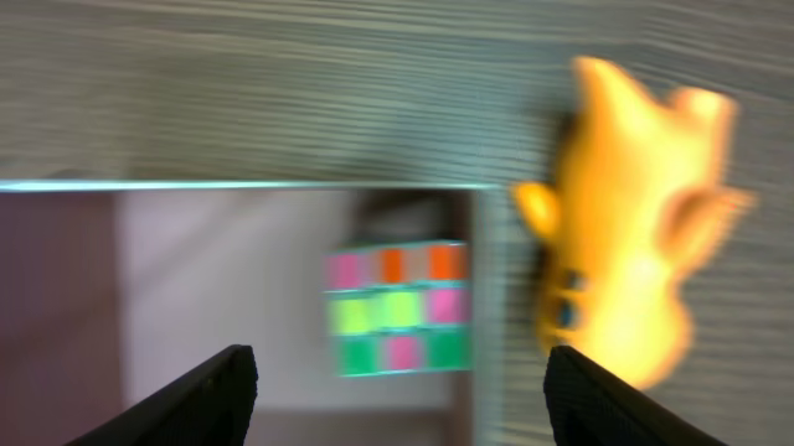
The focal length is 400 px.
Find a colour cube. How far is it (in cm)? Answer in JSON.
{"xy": [398, 296], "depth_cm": 17.0}
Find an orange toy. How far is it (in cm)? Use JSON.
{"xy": [633, 217], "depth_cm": 16.3}
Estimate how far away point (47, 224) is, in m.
0.193
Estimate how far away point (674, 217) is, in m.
0.156
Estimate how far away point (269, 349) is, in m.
0.230
